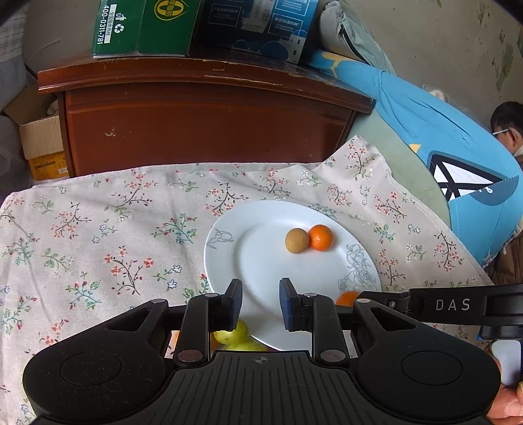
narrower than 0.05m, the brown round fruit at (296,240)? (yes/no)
Yes
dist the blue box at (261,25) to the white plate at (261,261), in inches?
Roughly 18.6in
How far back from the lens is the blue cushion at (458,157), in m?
Roughly 0.236m
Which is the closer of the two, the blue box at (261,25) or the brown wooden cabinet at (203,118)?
The brown wooden cabinet
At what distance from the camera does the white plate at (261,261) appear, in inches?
Roughly 10.1in
